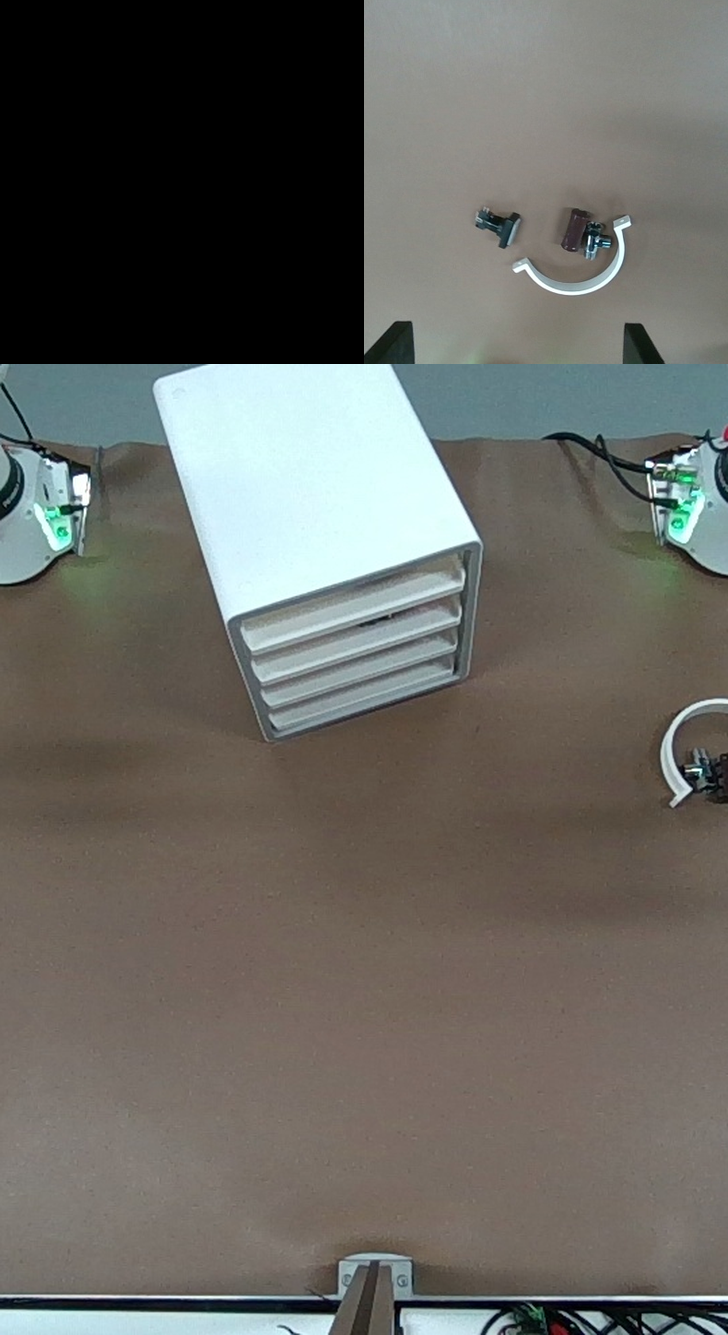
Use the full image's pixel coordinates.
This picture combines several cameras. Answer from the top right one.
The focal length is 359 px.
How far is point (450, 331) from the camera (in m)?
0.652
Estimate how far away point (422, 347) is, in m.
0.672
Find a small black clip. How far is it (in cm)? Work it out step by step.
Position in the image: (501, 226)
Edge pixels: (474, 224), (516, 232)
Apparent size = sqrt((516 - 474)^2 + (232 - 224)^2) = 43 px
Actual size ≈ 6.6 cm
Distance = focal length * actual size / apparent size = 359 * 6.6 / 43 = 55.1 cm
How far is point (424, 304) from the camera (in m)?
0.634
